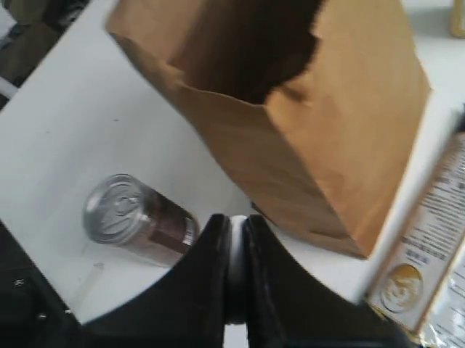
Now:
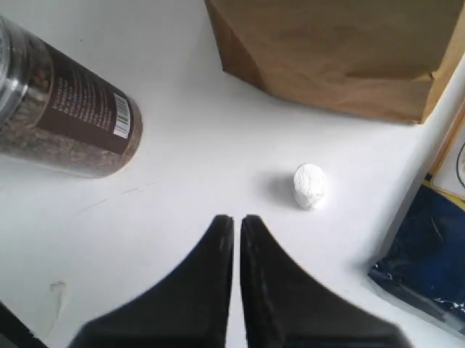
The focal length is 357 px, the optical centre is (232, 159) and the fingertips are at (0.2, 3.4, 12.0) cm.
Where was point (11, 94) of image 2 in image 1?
[142, 223]
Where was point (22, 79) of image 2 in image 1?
[147, 215]
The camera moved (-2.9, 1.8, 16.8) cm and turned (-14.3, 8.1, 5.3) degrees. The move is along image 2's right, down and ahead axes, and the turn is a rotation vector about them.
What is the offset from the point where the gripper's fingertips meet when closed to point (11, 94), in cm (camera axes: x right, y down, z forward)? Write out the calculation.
Match in image 1: (142, 223)
Lens distortion: small
Corrected for the turn = (142, 223) rotated by (14.3, -8.1, -5.3) degrees = (90, 145)
Parallax in x = 90 - 11 = 79 px
Pixels from centre = 90 - 232 = -142 px
Depth = (focal length · move right - pixels from centre · move ahead) / parallax = (357 · (-2.9) - (-142) · 16.8) / 79 = (-1035.3 - (-2385.6)) / 79 = 1350.3 / 79 = 17.1 cm
Right of the camera = (x - centre x) · depth / focal length = (11 - 232) · 17.1 / 357 = -10.6 cm
Down from the camera = (y - centre y) · depth / focal length = (94 - 159) · 17.1 / 357 = -3.1 cm
From the fingertips = (right, down, depth) - fingertips = (-10.6, -3.1, 17.1) - (0.2, 3.4, 12.0) = (-10.8, -6.5, 5.1) cm
Between the fingers? no
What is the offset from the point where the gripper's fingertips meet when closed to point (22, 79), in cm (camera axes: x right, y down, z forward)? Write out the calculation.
Match in image 1: (147, 215)
Lens distortion: small
Corrected for the turn = (147, 215) rotated by (14.3, -8.1, -5.3) degrees = (94, 136)
Parallax in x = 94 - 22 = 72 px
Pixels from centre = 94 - 232 = -138 px
Depth = (focal length · move right - pixels from centre · move ahead) / parallax = (357 · (-2.9) - (-138) · 16.8) / 72 = (-1035.3 - (-2318.4)) / 72 = 1283.1 / 72 = 17.8 cm
Right of the camera ≈ -10.3 cm
Down from the camera ≈ -4.0 cm
From the fingertips = (right, down, depth) - fingertips = (-10.3, -4.0, 17.8) - (0.2, 3.4, 12.0) = (-10.5, -7.4, 5.8) cm
Between the fingers? no
